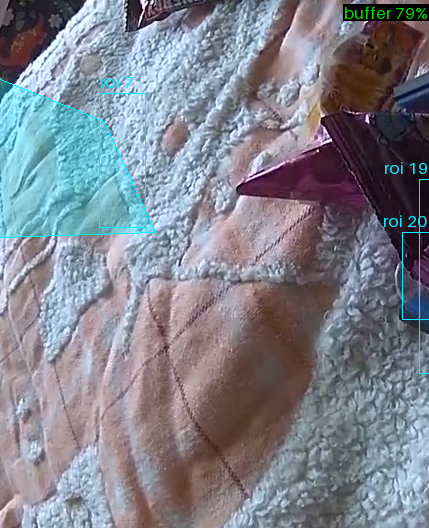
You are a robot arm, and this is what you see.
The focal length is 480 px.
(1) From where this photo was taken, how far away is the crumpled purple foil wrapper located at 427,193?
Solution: Maybe 0.106 meters.
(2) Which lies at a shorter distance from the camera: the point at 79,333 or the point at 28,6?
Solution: The point at 79,333 is nearer.
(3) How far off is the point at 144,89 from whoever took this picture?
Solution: That's 0.240 meters.
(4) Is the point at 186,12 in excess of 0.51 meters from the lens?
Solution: no
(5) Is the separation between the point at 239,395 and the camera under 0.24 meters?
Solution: yes
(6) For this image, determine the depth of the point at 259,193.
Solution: 0.129 meters, roughly.
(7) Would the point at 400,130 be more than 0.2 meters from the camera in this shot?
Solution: no
